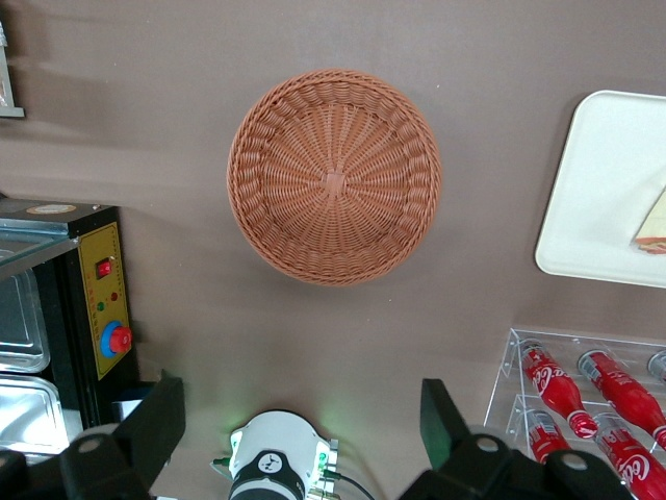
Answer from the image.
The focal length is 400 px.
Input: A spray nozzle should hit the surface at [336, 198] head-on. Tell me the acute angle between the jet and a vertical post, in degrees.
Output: 2
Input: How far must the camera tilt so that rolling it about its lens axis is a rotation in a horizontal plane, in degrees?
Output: 18
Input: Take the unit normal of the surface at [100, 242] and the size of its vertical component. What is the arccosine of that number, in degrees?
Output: 89
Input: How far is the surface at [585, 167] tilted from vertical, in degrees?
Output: 90
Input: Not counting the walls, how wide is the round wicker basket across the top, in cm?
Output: 28
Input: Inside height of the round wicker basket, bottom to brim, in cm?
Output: 4
